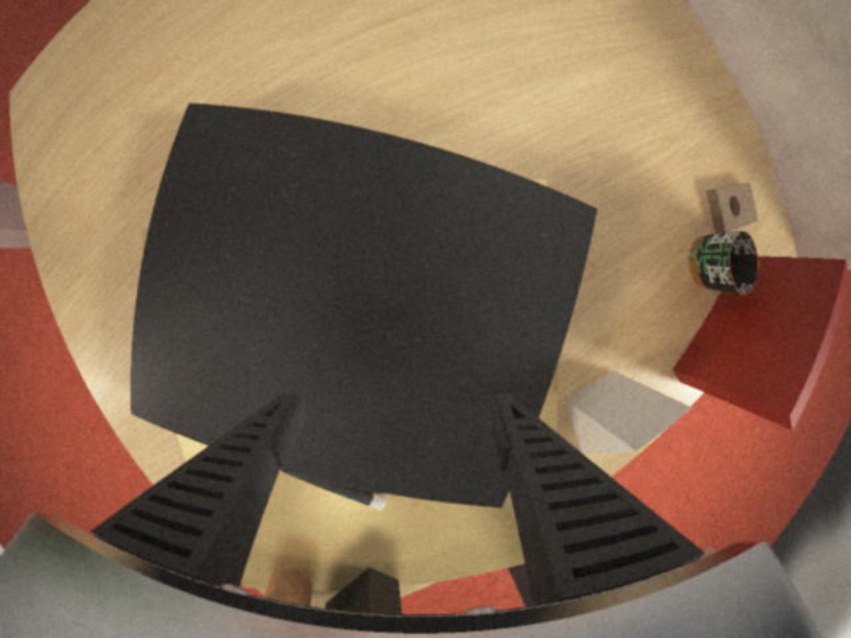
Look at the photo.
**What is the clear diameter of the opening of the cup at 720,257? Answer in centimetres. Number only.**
5

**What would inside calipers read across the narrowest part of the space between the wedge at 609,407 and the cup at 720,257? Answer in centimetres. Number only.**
11

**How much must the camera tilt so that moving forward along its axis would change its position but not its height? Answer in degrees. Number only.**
80

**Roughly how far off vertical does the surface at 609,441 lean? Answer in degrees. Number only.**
0

